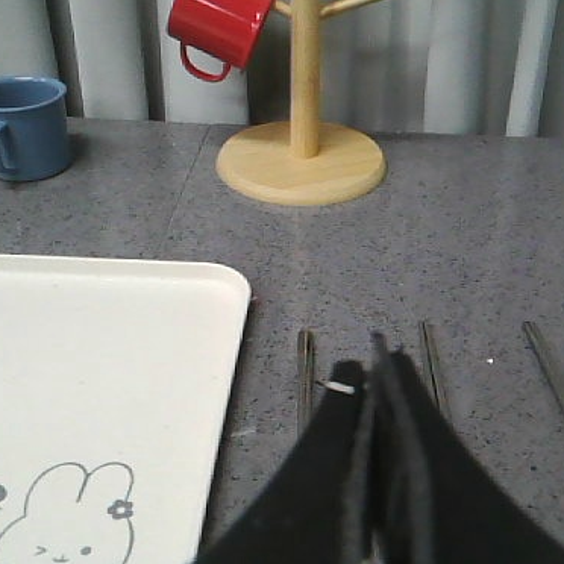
(1) Left or right: where is the chopsticks located at 305,375 relative to the jaws?
Solution: left
(2) How far ahead along the tool axis is the chopsticks located at 305,375 from the TCP in centimetres? No need to be exact.
Solution: 28
